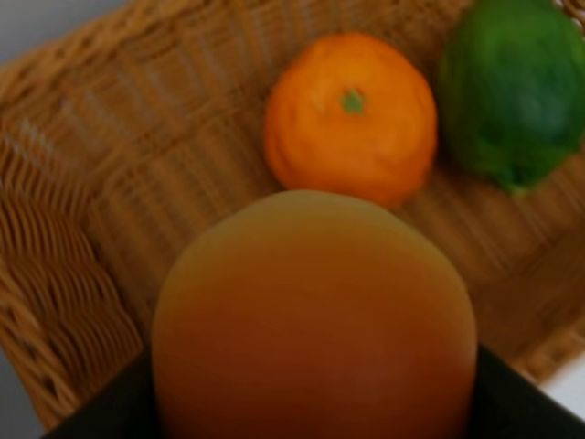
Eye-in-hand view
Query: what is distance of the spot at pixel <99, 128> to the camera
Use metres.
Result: approx. 0.247 metres
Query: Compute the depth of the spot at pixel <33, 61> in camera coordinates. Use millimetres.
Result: approx. 218 millimetres
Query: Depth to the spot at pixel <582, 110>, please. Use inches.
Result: approx. 9.2 inches
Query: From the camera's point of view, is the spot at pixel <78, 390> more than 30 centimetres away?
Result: no
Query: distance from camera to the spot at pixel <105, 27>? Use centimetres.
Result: approx. 22.5 centimetres
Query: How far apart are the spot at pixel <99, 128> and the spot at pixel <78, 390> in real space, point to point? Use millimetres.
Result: approx. 116 millimetres
